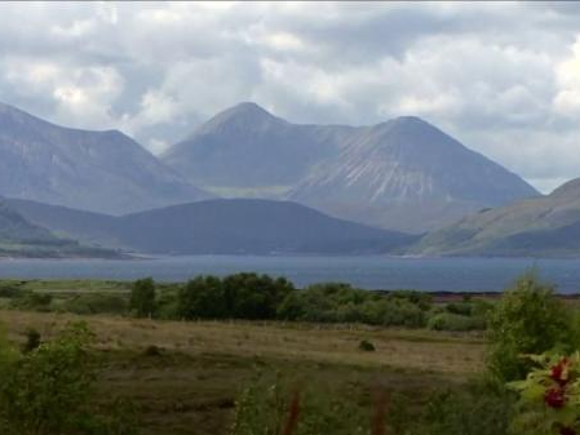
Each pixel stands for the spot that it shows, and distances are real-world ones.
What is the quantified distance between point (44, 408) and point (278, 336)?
51904 mm

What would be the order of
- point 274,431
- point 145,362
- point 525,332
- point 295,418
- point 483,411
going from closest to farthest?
point 295,418, point 274,431, point 483,411, point 525,332, point 145,362

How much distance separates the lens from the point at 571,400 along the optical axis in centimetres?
743

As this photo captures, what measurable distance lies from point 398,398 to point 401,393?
8.75 meters

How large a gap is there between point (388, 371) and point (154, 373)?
42.6 feet

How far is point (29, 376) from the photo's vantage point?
1058 inches

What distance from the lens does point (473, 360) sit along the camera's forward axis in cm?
6808

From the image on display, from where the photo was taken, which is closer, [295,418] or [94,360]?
[295,418]

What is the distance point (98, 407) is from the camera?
3920 cm

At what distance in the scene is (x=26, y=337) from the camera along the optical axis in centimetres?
6023

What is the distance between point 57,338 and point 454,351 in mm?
49688

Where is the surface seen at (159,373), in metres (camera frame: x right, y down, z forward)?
(-6.45, 7.72, 53.87)

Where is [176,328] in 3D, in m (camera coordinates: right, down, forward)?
(-8.18, 8.00, 78.50)

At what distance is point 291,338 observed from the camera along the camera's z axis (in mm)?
76450

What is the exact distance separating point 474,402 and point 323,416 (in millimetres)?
9370

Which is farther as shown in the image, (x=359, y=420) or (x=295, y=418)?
(x=359, y=420)

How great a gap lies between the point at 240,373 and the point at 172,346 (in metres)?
12.1

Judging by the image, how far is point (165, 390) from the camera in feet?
158

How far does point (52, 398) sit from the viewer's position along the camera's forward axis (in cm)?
2655

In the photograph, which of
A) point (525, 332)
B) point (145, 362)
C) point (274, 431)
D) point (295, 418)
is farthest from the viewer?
point (145, 362)

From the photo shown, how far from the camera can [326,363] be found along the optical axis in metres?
60.7

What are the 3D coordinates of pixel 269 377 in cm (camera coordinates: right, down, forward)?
(-39, 302, 2057)
